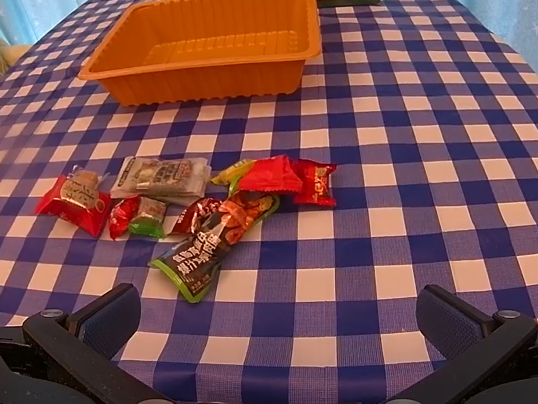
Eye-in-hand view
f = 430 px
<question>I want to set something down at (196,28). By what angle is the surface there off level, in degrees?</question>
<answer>79°</answer>
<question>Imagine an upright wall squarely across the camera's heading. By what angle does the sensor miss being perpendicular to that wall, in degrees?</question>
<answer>44°</answer>
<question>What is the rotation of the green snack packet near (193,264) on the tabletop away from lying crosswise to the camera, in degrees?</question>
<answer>48°</answer>
